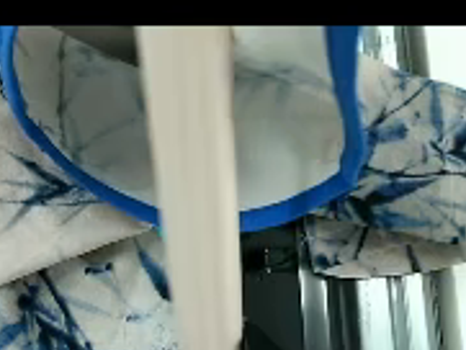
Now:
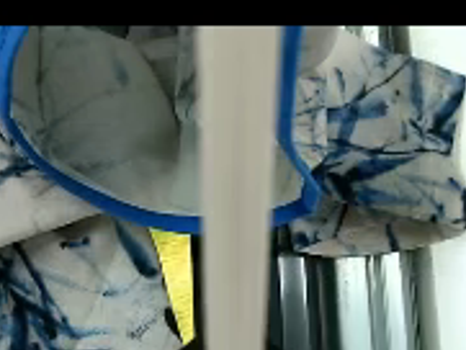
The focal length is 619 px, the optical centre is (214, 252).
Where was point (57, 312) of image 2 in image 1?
[82, 338]
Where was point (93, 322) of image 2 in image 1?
[117, 348]
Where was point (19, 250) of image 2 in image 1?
[44, 278]
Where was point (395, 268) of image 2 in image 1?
[417, 289]
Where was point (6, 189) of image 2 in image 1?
[31, 217]
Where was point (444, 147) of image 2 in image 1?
[465, 169]
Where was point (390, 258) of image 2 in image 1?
[412, 279]
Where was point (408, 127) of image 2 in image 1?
[428, 149]
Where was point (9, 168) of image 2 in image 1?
[34, 196]
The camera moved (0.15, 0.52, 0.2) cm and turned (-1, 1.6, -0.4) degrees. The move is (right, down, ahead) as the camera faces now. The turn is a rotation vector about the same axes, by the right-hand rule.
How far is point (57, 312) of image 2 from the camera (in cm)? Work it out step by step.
Match in image 1: (82, 338)
Lens distortion: small
With the camera's turn undone = (82, 338) rotated by (1, -1.6, 0.4) degrees = (64, 327)
Shift in y = 327 − 312 = 15 px
Pixels from centre = 327 − 252 = 75 px
Depth = (focal length × move down − pixels from centre × move ahead) / shift = (619 × 0.52 − 75 × 0.2) / 15 = (321.88 − 15) / 15 = 306.88 / 15 = 20.5 cm
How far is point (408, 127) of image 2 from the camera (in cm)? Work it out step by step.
Match in image 1: (428, 149)
Lens distortion: small
With the camera's turn undone = (428, 149) rotated by (1, -1.6, 0.4) degrees = (410, 140)
Shift in y = 140 − 127 = 13 px
Pixels from centre = 140 − 252 = -112 px
Depth = (focal length × move down − pixels from centre × move ahead) / shift = (619 × 0.52 − (-112) × 0.2) / 13 = (321.88 − (-22.4)) / 13 = 344.28 / 13 = 26.5 cm
